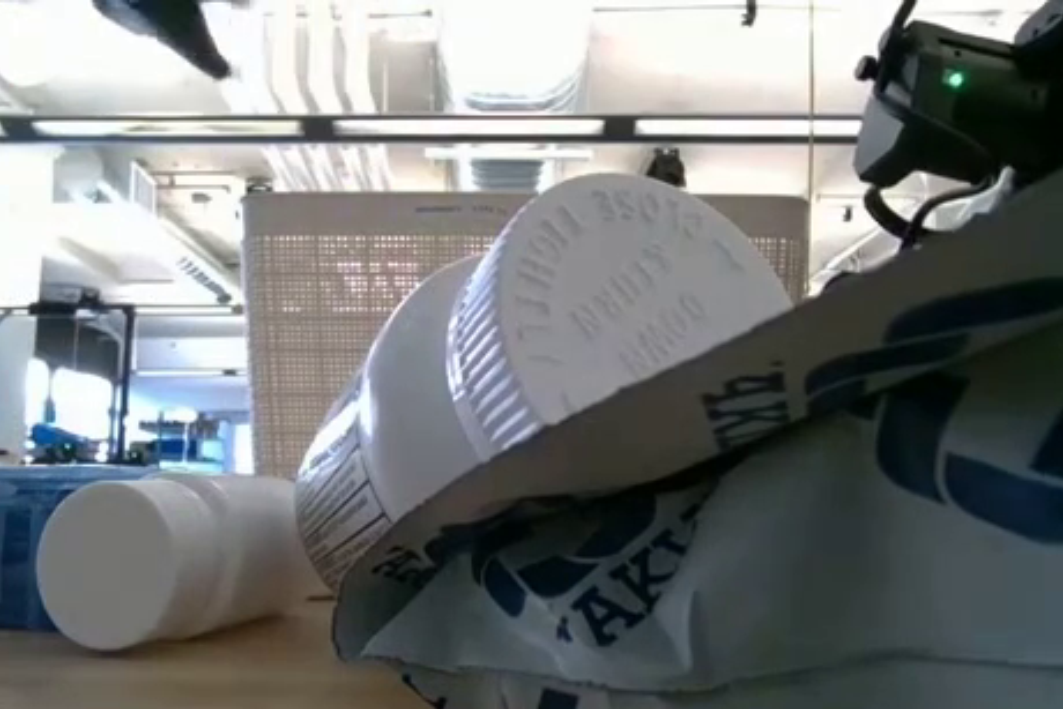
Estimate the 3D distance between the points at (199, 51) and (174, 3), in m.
0.04
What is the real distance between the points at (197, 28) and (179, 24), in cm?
1.0
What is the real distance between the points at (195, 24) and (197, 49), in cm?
1.9
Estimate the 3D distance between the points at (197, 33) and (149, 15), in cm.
2.7
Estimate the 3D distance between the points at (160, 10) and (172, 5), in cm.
0.8
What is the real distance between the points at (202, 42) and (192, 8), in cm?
2.6
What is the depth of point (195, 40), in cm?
43.4
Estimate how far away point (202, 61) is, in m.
0.43
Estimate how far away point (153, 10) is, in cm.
43.3
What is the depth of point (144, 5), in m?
0.43
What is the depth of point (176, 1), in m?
0.44
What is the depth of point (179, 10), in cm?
43.9
